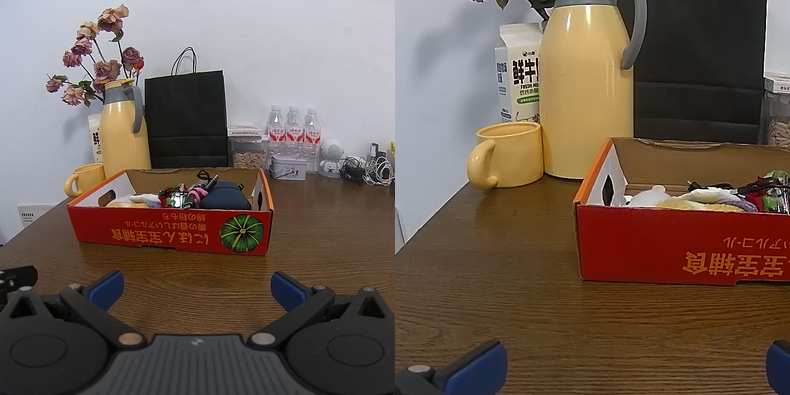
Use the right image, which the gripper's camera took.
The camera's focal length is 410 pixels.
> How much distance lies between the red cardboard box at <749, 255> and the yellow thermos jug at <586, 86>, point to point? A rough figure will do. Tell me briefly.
About 34 centimetres, straight-line.
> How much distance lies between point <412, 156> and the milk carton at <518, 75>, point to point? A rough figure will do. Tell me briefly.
About 43 centimetres, straight-line.
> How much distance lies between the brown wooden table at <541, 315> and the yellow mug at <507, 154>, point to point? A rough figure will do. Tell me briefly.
About 31 centimetres, straight-line.
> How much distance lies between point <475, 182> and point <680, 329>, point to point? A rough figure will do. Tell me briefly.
About 35 centimetres, straight-line.
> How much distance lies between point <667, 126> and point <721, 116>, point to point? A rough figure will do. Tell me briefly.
About 10 centimetres, straight-line.
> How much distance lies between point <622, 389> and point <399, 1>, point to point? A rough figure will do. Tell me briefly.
About 91 centimetres, straight-line.
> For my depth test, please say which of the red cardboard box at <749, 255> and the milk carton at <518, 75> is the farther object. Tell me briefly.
The milk carton, I'd say.
